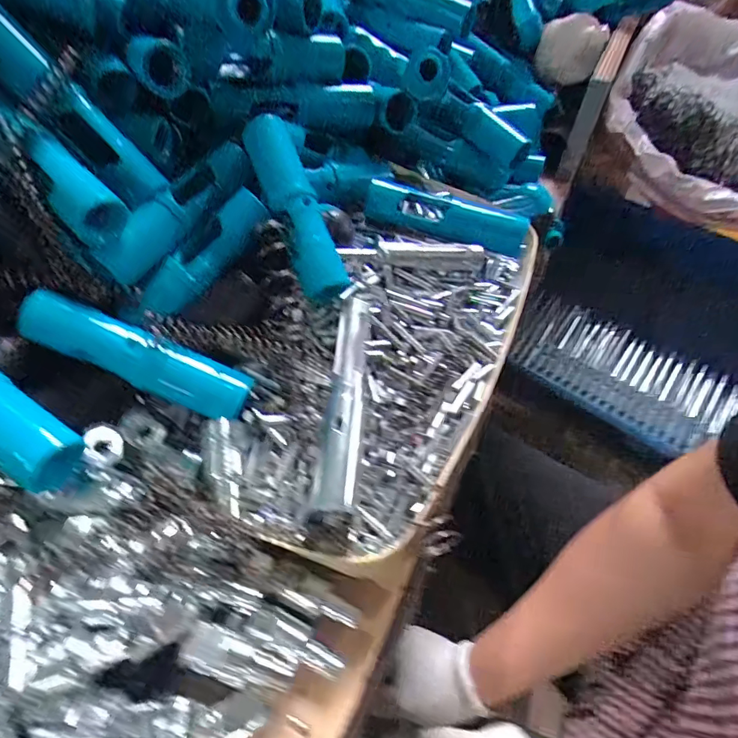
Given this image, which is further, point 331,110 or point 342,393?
point 331,110

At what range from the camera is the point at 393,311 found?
0.31 m

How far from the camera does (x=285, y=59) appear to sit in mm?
347

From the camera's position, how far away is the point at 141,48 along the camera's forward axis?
28.3 cm

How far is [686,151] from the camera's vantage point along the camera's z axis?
0.99 metres

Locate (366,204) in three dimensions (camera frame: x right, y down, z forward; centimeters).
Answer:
(-0.2, -13.0, 36.8)

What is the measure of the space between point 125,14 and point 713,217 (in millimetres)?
714

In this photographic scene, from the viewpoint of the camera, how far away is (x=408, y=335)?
30.8 centimetres

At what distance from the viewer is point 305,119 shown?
14.50 inches

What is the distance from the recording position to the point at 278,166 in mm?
303

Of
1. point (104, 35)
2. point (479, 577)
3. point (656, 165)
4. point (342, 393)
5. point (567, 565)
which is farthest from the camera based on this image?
point (656, 165)

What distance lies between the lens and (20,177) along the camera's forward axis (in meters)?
0.25

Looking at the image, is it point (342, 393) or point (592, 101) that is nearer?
point (342, 393)

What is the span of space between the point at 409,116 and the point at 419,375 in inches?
9.35

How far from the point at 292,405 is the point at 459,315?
5.42 inches

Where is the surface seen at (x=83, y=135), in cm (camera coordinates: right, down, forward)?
(-16.8, -13.7, 27.3)

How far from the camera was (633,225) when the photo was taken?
66.9 cm

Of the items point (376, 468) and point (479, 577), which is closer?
point (376, 468)

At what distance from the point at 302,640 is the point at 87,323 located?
0.20 m

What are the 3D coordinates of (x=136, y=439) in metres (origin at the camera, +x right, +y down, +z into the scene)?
(-0.132, 0.040, 0.264)

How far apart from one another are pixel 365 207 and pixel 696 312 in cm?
63.1

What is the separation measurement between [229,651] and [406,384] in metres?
0.17

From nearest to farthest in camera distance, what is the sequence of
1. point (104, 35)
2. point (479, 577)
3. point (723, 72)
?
point (104, 35) < point (479, 577) < point (723, 72)
